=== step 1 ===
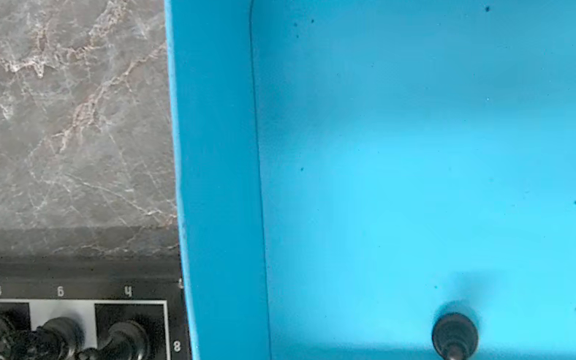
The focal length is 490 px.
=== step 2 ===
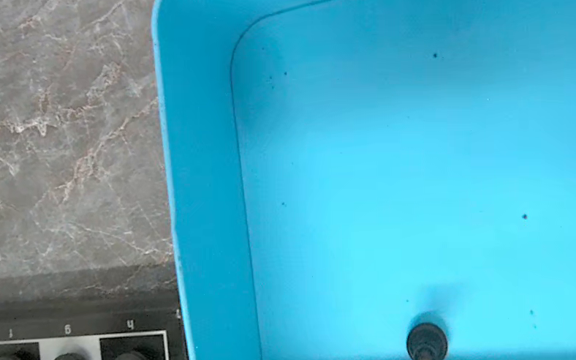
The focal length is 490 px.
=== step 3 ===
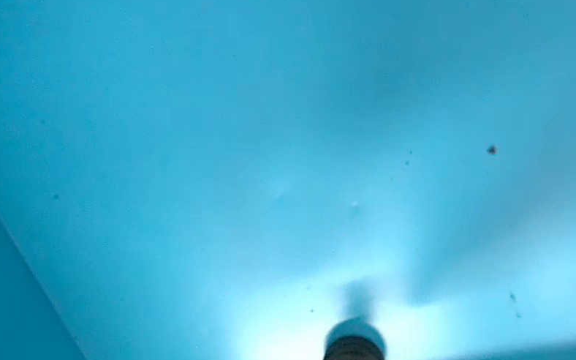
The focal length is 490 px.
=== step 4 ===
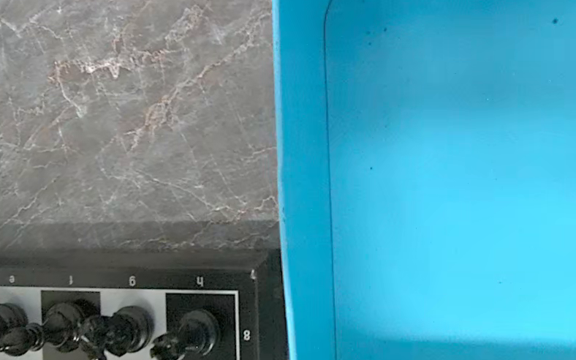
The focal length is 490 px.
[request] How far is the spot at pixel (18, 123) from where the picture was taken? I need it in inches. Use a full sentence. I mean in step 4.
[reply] The distance between the lens and the spot at pixel (18, 123) is 10.2 inches.
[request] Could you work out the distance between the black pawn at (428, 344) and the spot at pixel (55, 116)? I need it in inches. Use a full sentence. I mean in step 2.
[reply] In the real scene, the black pawn at (428, 344) and the spot at pixel (55, 116) are separated by 7.8 inches, point to point.
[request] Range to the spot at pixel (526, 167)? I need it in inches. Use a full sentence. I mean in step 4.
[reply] From where the picture was taken, the spot at pixel (526, 167) is about 6.8 inches away.
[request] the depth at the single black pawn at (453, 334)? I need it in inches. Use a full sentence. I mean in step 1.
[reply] The single black pawn at (453, 334) lies at roughly 6.1 inches from the camera.
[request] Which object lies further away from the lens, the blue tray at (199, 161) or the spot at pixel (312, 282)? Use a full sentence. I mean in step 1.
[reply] Comparing how far the blue tray at (199, 161) and the spot at pixel (312, 282) are from the camera, the farther is the spot at pixel (312, 282).
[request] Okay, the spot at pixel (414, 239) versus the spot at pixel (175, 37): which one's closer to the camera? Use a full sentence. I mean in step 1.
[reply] Comparing the spot at pixel (414, 239) with the spot at pixel (175, 37), the nearer to the camera is the spot at pixel (175, 37).
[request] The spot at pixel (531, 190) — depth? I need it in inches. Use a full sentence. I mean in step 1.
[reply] The z-distance from the camera to the spot at pixel (531, 190) is 6.2 inches.
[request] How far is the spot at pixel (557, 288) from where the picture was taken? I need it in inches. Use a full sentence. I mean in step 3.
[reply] Judging by eye, the spot at pixel (557, 288) is 4.0 inches from the camera.
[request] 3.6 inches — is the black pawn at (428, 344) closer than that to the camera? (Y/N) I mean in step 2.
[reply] N.
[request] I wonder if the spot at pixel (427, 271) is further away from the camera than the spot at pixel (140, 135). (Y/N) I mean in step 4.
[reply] N.
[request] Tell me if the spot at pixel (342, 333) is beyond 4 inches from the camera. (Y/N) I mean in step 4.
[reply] Y.
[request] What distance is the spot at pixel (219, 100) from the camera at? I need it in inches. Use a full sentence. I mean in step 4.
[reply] From the lens, the spot at pixel (219, 100) is about 8.7 inches away.
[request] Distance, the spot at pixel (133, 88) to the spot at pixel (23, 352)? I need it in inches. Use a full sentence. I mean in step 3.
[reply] The Euclidean distance from the spot at pixel (133, 88) to the spot at pixel (23, 352) measures 2.5 inches.
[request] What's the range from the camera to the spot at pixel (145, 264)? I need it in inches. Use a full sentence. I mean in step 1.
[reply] The estimated depth of the spot at pixel (145, 264) from the camera is 7.8 inches.
